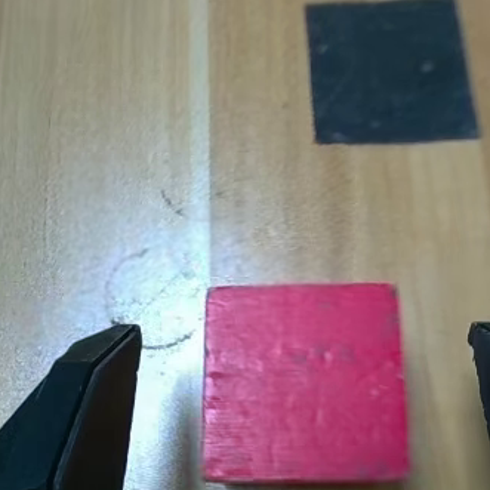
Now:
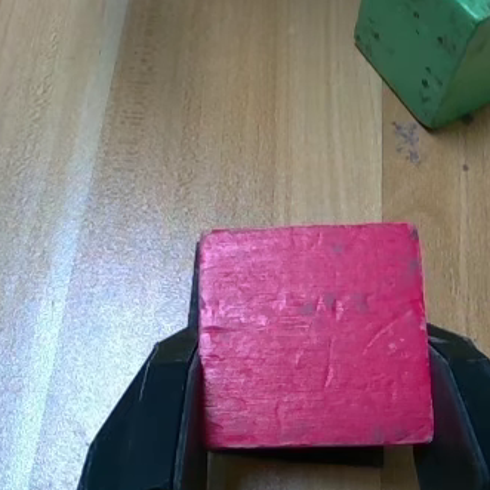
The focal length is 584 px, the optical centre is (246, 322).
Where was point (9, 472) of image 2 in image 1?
[189, 187]
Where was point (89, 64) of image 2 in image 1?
out of view
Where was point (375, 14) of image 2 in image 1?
out of view
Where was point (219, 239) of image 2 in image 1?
moved
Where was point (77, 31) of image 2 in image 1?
out of view
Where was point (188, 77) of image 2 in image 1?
out of view
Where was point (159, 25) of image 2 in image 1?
out of view
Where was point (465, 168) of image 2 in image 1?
out of view
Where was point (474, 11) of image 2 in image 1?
out of view
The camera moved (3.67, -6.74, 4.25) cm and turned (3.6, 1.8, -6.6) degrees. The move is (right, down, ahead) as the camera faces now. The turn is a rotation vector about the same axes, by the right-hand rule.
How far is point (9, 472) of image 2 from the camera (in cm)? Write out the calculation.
Same point in image 1: (189, 187)
Lens distortion: small
Without the rotation = (189, 187) rotated by (-3.6, -1.8, 6.6) degrees = (185, 218)
Disparity in y = 218 - 472 = -254 px
Pixels from centre = 218 - 322 = -104 px
Depth = (focal length * move down - pixels from centre * move ahead) / disparity = (584 * (-6.74) - (-104) * 4.25) / (-254) = (-3936.16 - (-442)) / (-254) = -3494.16 / (-254) = 13.8 cm
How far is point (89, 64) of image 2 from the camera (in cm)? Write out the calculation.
Same point in image 1: out of view, so can't triangulate
Estimated depth ~ 18.1 cm
